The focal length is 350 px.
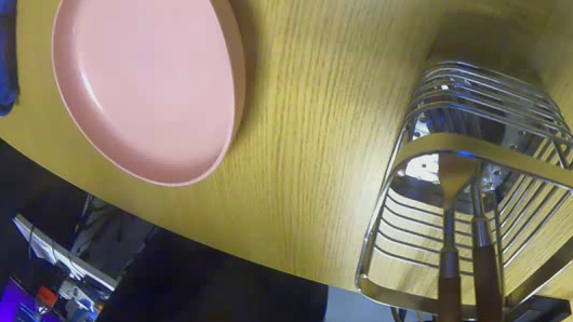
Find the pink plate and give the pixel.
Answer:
(148,63)

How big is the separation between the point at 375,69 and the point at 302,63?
0.150 feet

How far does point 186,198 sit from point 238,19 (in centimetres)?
21.6

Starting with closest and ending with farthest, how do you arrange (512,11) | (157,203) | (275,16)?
(512,11) < (275,16) < (157,203)

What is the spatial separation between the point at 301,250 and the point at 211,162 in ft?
0.45

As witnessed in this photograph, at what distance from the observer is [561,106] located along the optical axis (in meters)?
0.15

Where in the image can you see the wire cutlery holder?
[485, 182]

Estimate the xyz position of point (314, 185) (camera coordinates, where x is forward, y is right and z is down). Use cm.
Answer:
(27.3, 2.1, 2.1)

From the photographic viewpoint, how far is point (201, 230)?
0.39 m

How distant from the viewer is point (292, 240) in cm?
33.5

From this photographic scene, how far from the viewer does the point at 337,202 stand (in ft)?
0.91

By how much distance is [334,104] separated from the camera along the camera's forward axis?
21.9 centimetres

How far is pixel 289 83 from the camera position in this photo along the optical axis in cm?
22.4

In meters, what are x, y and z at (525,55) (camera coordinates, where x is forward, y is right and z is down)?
(0.147, 0.117, -0.068)

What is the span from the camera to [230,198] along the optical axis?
1.078 feet

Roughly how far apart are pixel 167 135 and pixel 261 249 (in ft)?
0.54

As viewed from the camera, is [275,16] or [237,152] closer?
[275,16]

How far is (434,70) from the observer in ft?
0.53

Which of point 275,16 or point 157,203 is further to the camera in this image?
point 157,203
